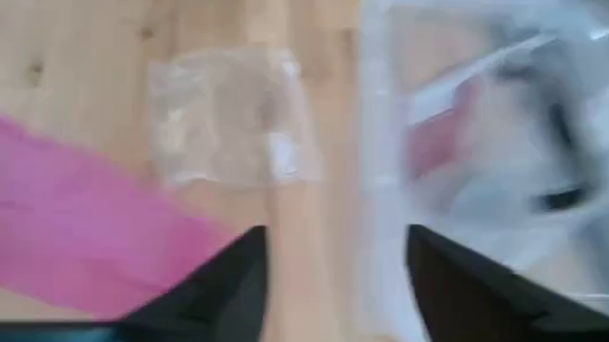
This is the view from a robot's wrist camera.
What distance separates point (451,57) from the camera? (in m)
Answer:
0.258 m
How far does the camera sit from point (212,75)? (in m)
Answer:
0.416 m
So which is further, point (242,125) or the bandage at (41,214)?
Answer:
point (242,125)
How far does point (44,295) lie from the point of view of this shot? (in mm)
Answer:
291 mm
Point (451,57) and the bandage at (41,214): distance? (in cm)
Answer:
34.4 cm
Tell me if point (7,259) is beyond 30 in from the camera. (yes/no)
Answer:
no
